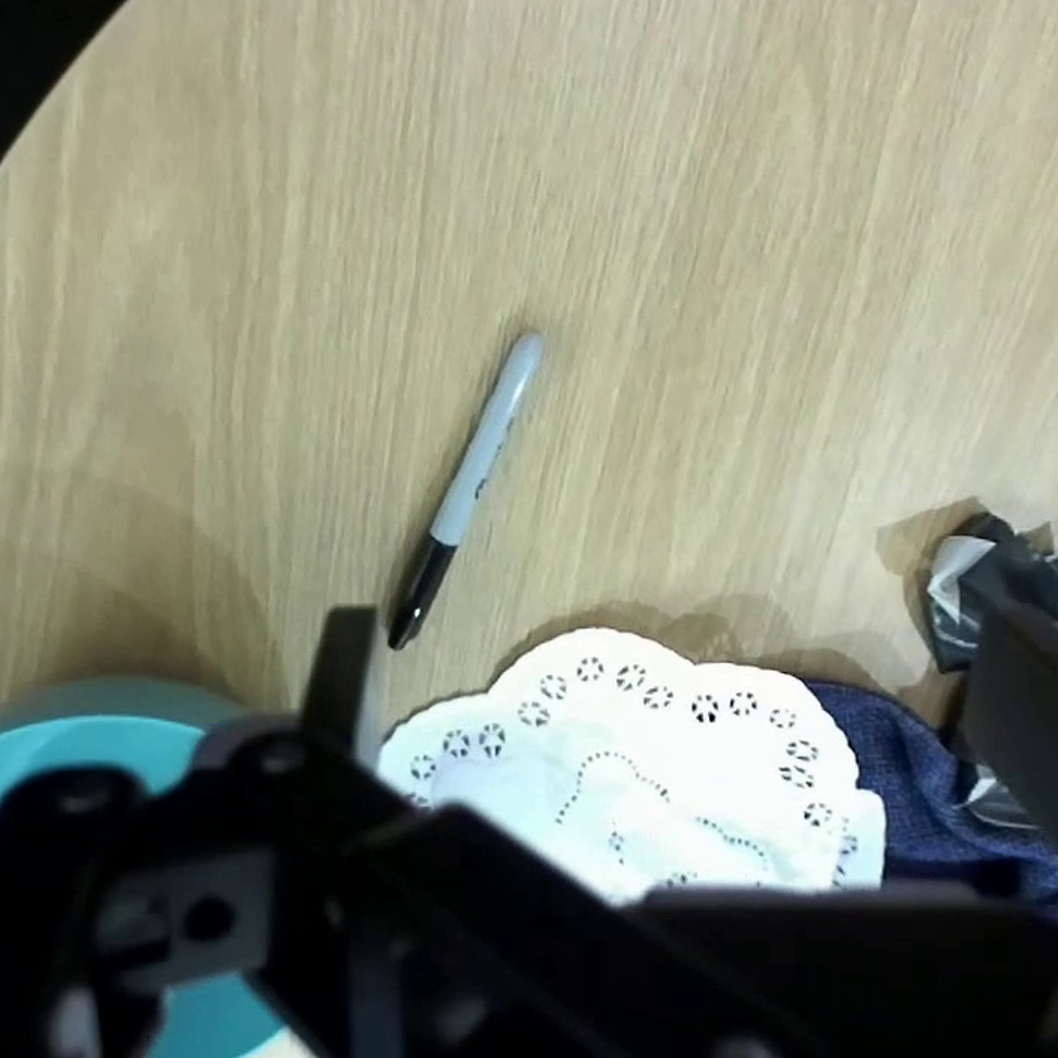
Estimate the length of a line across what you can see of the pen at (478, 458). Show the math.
Physical size ~ 13.4 cm
Edges: (392, 646), (536, 334)
Size in pixels = sqrt((536 - 392)**2 + (646 - 334)**2) = 344 px
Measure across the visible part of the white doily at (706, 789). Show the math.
Physical size ~ 21.1 cm
Edges: (417, 715), (883, 835)
Size in pixels = sqrt((883 - 417)**2 + (835 - 715)**2) = 481 px
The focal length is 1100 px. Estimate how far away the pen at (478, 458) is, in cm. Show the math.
Distance = focal length * physical size / size in pixels = 1100 * 13.4 / 344 = 42.8 cm
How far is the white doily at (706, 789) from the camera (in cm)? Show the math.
Distance = focal length * physical size / size in pixels = 1100 * 21.1 / 481 = 48.3 cm
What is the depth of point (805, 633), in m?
0.47
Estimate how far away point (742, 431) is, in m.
0.42
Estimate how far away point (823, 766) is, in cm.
45.6
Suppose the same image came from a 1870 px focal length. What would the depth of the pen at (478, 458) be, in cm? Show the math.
Distance = focal length * physical size / size in pixels = 1870 * 13.4 / 344 = 72.8 cm
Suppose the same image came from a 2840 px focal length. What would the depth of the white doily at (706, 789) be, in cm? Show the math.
Distance = focal length * physical size / size in pixels = 2840 * 21.1 / 481 = 124.6 cm
